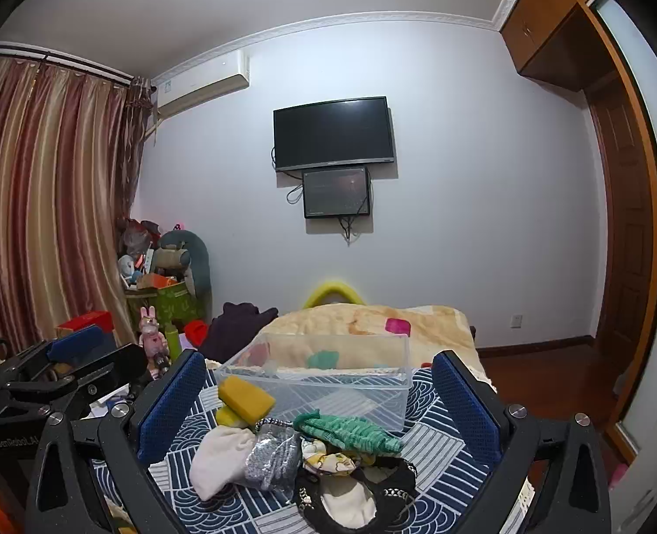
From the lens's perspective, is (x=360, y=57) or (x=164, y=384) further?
(x=360, y=57)

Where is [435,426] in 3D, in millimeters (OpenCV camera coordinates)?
(129, 186, 260)

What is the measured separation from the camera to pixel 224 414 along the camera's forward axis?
11.30 inches

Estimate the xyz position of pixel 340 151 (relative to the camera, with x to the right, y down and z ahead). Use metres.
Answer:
(0.078, -0.687, 1.506)

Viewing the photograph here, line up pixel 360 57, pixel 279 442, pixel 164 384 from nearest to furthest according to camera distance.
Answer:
pixel 164 384
pixel 279 442
pixel 360 57

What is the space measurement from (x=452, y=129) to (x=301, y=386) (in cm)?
171.9

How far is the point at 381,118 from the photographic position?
143.1 cm

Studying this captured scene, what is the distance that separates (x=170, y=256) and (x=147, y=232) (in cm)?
32.9

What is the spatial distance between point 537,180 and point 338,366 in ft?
5.983

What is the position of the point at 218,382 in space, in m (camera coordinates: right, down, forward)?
(-0.149, 0.156, 0.322)

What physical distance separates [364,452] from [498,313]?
174.4cm

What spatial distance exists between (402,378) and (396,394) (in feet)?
0.484

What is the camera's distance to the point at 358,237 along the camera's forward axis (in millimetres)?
1642

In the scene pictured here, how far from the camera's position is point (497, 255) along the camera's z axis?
1.490 meters

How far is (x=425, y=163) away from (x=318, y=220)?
2.498 feet

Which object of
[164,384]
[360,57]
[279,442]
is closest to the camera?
[164,384]

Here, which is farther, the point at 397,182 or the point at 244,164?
the point at 244,164

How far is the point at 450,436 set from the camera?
0.238m

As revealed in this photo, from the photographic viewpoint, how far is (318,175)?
154.7 centimetres

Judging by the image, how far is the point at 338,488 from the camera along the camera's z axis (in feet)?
0.606

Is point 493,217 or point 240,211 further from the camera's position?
point 240,211

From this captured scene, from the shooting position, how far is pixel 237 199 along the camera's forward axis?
1742mm

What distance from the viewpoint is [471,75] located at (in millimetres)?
1314
